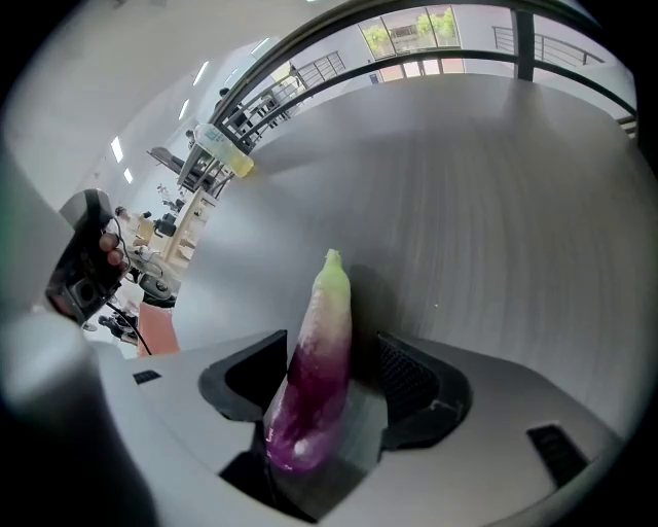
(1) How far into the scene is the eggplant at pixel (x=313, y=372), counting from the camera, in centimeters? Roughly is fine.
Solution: ~7 cm
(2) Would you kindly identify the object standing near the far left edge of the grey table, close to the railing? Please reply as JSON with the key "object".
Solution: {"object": "bottle of yellowish liquid"}
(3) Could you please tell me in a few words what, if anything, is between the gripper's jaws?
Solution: A purple and white eggplant
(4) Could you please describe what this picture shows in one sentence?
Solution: A fisheye view from a gripper shows a purple and white eggplant between its black-tipped jaws over a grey tabletop, with a bottle of yellowish liquid at the table's far left and a bright room with railings and windows beyond.
